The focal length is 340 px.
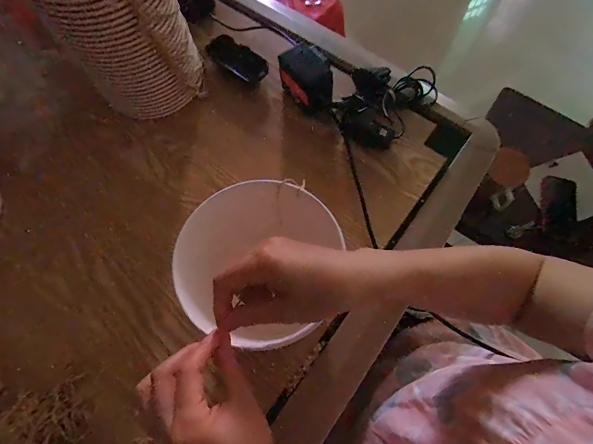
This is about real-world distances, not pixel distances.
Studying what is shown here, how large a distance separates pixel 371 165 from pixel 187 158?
0.278m

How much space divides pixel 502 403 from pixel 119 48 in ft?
2.064

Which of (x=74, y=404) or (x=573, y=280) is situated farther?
(x=74, y=404)

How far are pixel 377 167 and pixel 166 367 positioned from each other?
0.385 m

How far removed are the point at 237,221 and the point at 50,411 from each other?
0.297 metres

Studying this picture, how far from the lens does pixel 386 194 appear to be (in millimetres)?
508

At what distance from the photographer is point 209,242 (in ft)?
1.112

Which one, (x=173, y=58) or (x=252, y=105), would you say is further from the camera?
(x=252, y=105)

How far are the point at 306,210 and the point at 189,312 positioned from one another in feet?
0.481

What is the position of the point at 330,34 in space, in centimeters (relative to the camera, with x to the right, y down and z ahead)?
(6.2, -34.2, 61.7)

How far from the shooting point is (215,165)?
1.696 ft

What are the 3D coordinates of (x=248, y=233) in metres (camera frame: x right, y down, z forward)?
(-0.048, 0.012, 0.349)

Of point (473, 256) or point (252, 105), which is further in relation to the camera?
point (252, 105)

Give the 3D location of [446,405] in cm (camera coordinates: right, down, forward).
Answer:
(14.7, 17.9, 32.7)

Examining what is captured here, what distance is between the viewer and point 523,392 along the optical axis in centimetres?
27.3

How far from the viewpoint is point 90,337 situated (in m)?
0.430

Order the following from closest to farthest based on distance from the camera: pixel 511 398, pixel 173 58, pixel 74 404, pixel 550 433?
1. pixel 550 433
2. pixel 511 398
3. pixel 74 404
4. pixel 173 58

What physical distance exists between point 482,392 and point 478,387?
0.033ft

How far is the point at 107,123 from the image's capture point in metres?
0.545

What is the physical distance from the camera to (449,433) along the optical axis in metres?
0.304

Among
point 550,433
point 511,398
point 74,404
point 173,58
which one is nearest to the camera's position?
point 550,433

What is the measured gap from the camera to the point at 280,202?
13.70 inches

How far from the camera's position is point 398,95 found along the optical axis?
1.710 feet
